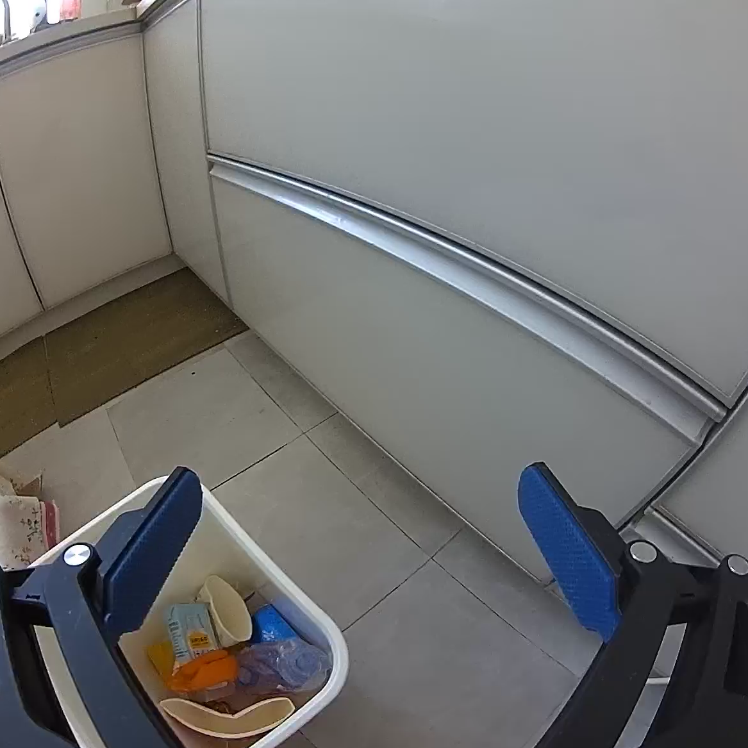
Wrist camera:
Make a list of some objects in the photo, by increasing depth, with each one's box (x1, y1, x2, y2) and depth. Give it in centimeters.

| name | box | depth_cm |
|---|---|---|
| orange plastic wrapper | [147, 642, 238, 693] | 30.0 |
| clear plastic bottle | [237, 638, 331, 694] | 31.5 |
| blue package | [250, 604, 299, 644] | 38.2 |
| brown floor mat | [45, 269, 245, 425] | 83.4 |

